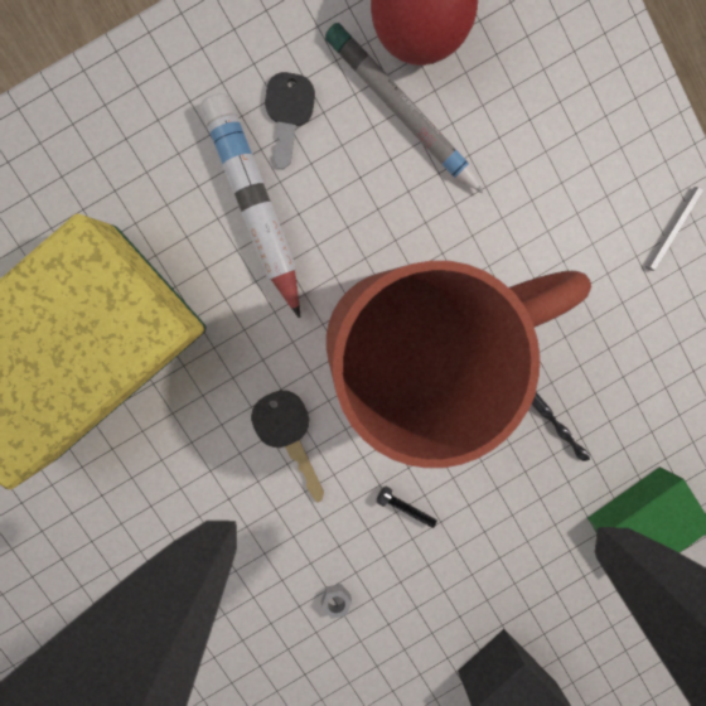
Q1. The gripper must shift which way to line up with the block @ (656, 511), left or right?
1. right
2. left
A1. 1. right

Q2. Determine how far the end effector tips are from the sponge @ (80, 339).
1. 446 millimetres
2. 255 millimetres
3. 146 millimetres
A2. 3. 146 millimetres

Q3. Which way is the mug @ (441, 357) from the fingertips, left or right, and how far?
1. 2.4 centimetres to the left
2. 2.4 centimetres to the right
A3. 2. 2.4 centimetres to the right

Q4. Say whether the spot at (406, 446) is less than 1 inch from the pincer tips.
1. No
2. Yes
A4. 1. No

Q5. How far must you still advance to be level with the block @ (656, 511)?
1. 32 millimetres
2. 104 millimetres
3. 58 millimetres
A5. 2. 104 millimetres

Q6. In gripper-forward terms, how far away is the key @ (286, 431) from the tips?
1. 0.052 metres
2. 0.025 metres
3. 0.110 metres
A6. 3. 0.110 metres

